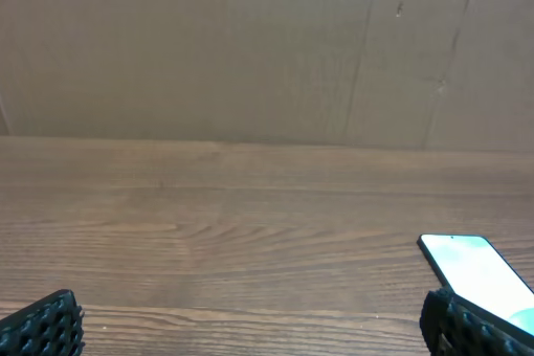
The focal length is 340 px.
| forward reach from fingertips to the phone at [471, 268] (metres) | 0.198 |
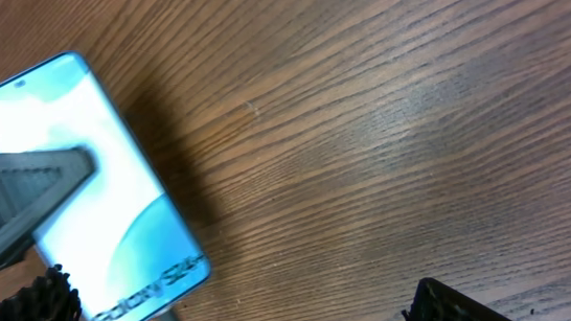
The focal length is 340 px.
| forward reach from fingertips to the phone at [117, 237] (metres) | 0.084 |
